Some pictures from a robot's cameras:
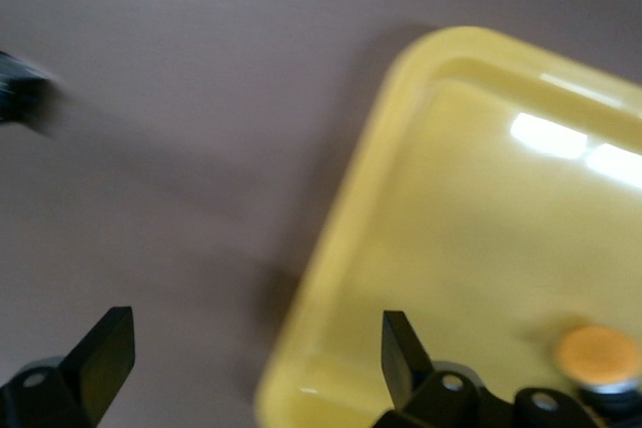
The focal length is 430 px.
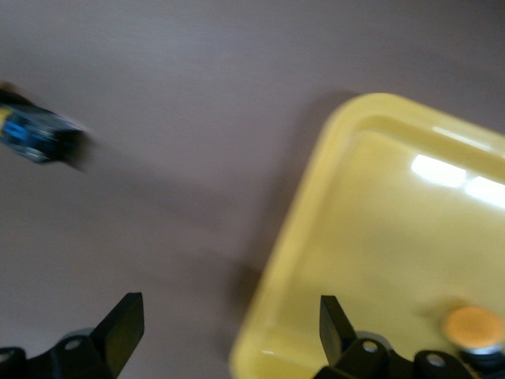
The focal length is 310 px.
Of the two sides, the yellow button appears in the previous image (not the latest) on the right.
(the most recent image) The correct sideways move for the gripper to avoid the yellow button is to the left.
